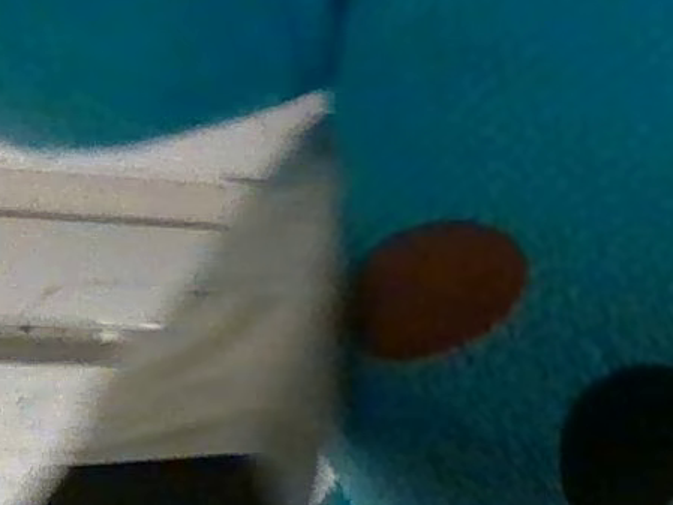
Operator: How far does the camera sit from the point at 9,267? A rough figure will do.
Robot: ~20cm
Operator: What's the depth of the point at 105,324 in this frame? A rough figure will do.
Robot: ~21cm
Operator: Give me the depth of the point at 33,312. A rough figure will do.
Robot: ~21cm
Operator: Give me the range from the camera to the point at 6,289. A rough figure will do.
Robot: ~20cm
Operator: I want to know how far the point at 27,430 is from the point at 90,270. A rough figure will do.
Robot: ~3cm
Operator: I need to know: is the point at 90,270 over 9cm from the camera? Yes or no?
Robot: Yes
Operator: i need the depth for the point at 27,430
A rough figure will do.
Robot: ~21cm
